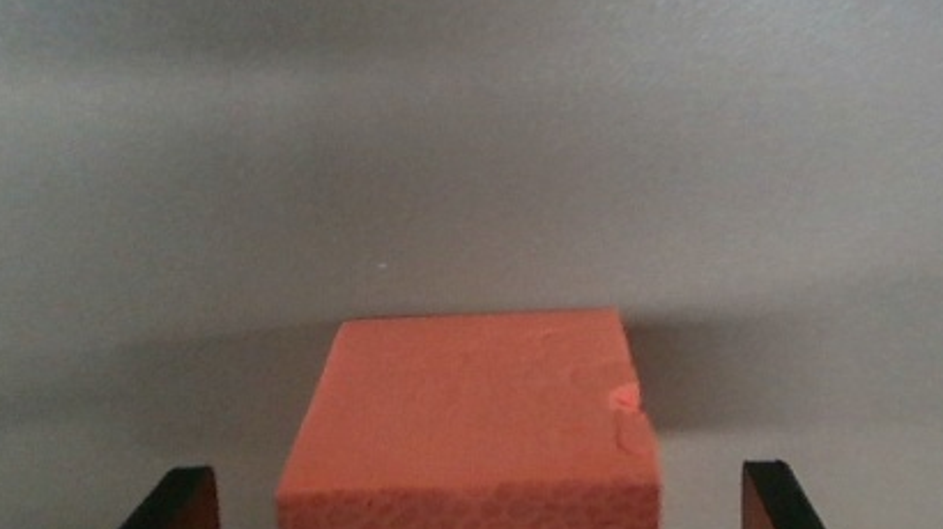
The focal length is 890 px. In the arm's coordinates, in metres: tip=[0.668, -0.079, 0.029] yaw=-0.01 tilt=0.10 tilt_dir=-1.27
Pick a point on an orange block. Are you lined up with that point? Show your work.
Orange block: pixel (470, 488)
Where the gripper would land: (483, 483)
Error right in the picture ≈ -0.001 m
Error up in the picture ≈ 0.018 m
Picture right, in the arm's axes = (cos(yaw), sin(yaw)) = (cos(-0.01), sin(-0.01)) = (1.000, -0.010)
Picture up, in the arm's axes = (-sin(yaw), cos(yaw)) = (0.010, 1.000)
Move = error right * picture right + error up * picture up = -0.001 * (1.000, -0.010) + 0.018 * (0.010, 1.000) = (-0.001, 0.018) m
Goal = tip + move = (0.668, -0.079) + (-0.001, 0.018) = (0.667, -0.061) m
Length of the move = sqrt((-0.001)^2 + 0.018^2) = 0.018 m
Lined up (within 0.02 m)? 0.018 < 0.02, so yes
